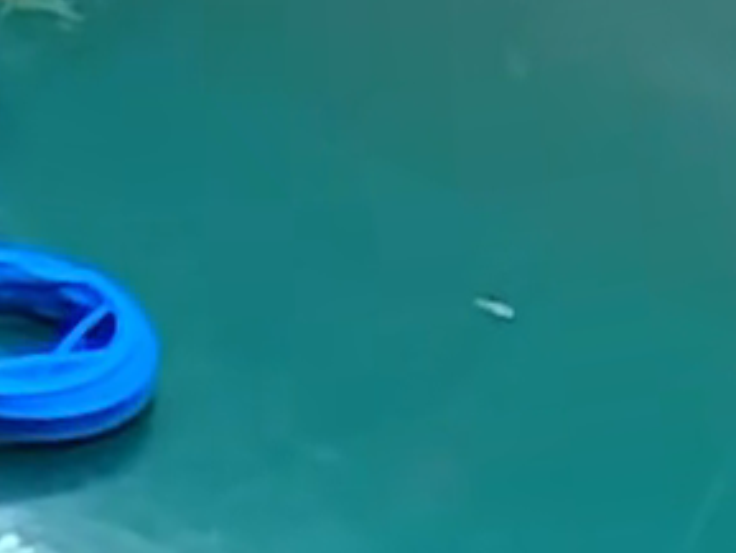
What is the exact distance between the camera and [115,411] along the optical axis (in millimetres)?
641

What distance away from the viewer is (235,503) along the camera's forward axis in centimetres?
61.1

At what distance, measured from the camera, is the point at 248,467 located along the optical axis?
24.43 inches

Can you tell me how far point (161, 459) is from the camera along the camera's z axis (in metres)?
0.64

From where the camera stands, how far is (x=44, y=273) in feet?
2.26

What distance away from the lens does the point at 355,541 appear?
0.60 m

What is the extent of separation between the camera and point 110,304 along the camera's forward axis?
2.229 feet

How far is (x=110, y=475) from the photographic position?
0.63 metres

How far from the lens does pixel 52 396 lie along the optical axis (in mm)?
631
